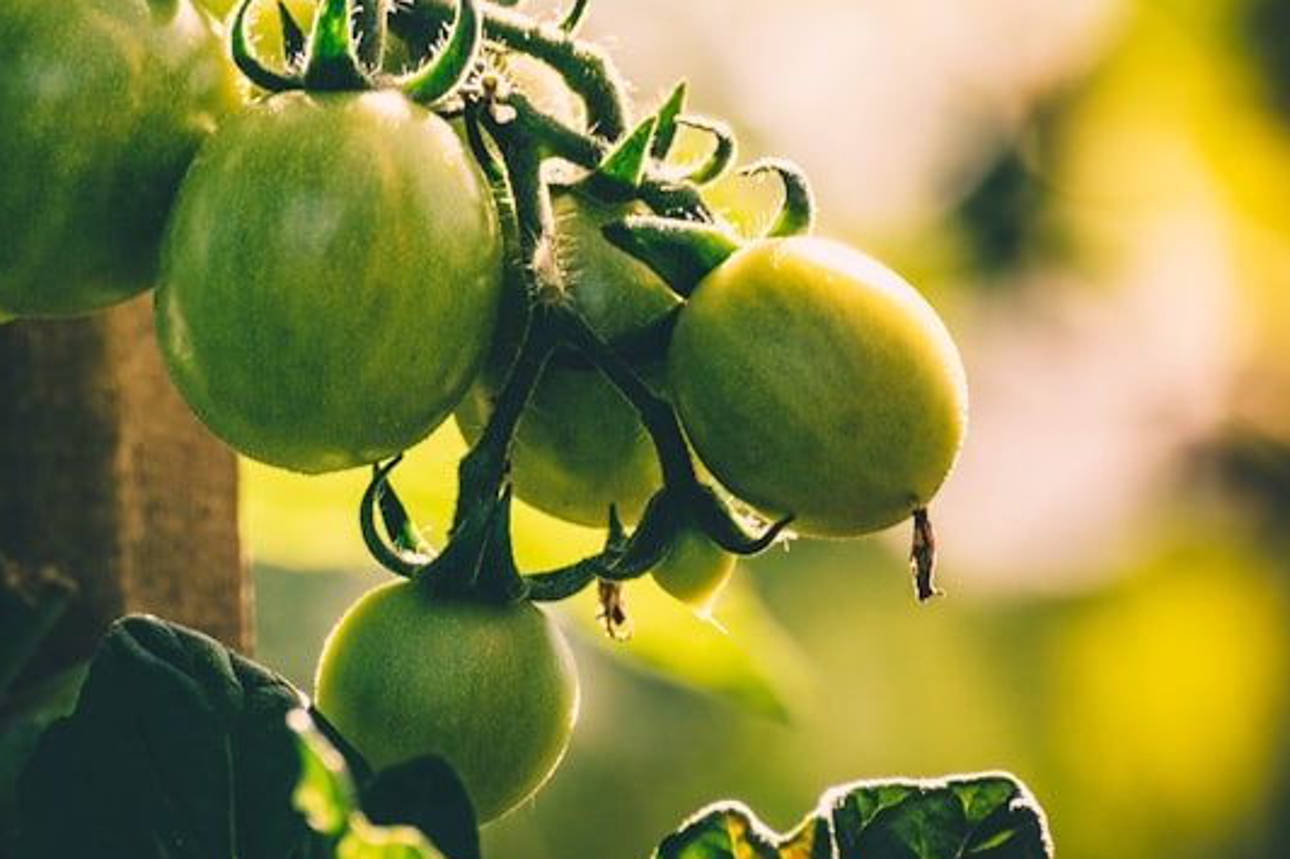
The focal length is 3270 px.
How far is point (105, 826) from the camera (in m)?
0.318
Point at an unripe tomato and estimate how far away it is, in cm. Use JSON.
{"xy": [330, 279], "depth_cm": 32.4}
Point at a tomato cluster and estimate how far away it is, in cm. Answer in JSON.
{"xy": [407, 257], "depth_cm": 32.7}
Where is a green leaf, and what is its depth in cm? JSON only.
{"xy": [168, 799], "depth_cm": 31.7}
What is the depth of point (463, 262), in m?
0.331
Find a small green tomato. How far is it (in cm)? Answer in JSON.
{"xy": [451, 688], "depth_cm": 34.3}
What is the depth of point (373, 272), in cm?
32.6
